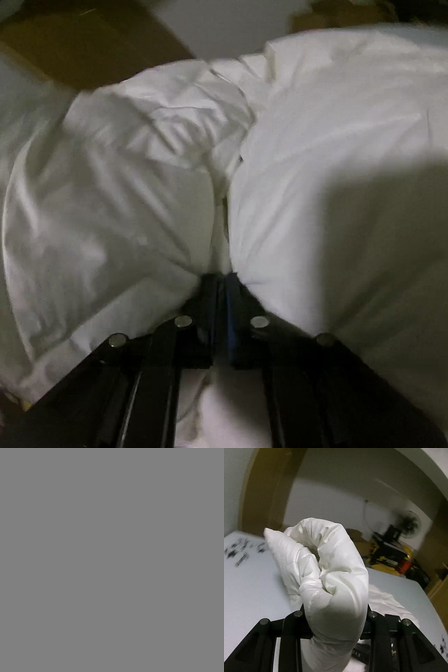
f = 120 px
[request] From this vantage point, how far off is the spot at pixel (408, 606)?
[reply] about 0.49 metres
[request] In this image, is the spot at pixel (299, 519) over 0.7 metres away from the camera? (Y/N)
[reply] Y
[request] Estimate the distance from the camera to the spot at pixel (332, 513).
[reply] about 1.78 metres
